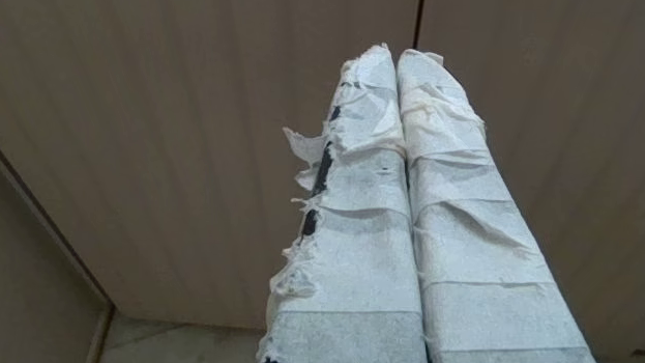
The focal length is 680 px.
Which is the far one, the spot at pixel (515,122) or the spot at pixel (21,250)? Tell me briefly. The spot at pixel (21,250).
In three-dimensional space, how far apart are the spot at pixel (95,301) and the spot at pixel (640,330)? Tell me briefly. Close to 0.873m.
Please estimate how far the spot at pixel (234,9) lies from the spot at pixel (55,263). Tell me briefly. ~0.643m
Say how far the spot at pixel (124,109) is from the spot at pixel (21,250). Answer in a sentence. It's about 0.369m.
